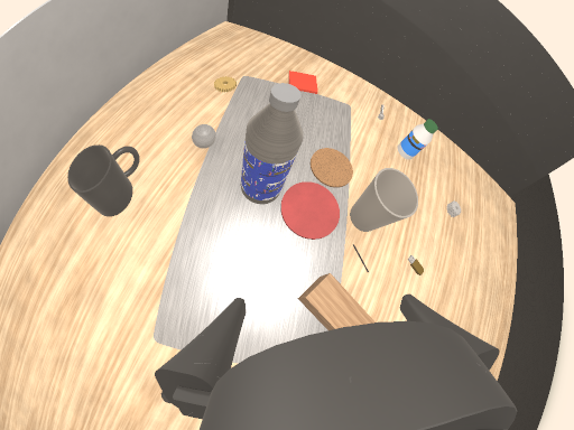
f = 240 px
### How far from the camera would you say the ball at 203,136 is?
36.9 cm.

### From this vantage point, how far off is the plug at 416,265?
40.5 cm.

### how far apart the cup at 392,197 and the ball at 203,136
33.1 cm.

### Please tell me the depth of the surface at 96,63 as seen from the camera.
31.1 cm.

